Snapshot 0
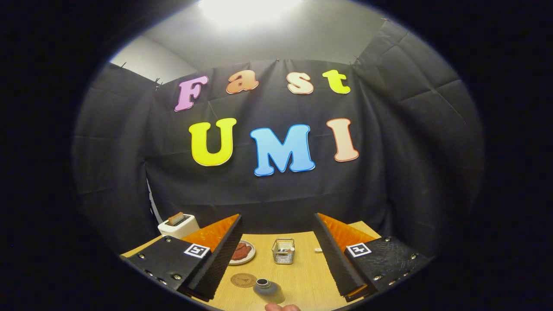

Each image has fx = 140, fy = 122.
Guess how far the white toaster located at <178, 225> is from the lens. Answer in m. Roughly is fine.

0.43

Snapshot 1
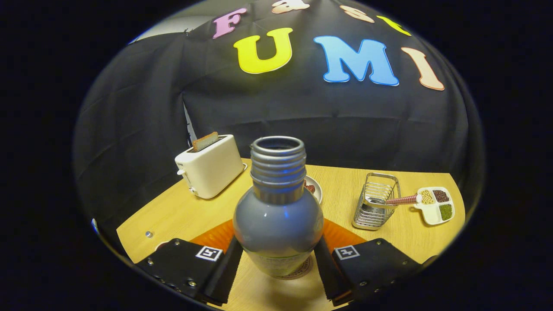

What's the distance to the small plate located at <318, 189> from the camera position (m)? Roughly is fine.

0.37

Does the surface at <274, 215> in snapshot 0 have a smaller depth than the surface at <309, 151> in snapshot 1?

No

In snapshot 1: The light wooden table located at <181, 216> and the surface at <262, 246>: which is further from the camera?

light wooden table located at <181, 216>

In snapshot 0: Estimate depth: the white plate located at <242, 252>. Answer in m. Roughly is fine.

0.46

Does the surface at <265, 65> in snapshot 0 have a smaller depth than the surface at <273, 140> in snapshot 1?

No

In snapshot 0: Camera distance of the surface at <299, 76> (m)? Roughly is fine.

0.84

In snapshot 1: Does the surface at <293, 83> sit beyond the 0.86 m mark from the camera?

No

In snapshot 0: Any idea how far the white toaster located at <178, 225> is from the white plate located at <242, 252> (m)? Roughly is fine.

0.31

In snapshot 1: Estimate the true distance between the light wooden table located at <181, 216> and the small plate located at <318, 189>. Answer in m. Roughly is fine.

0.43

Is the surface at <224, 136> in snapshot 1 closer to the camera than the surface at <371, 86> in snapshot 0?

Yes

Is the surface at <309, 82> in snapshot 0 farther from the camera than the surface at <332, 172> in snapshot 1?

Yes

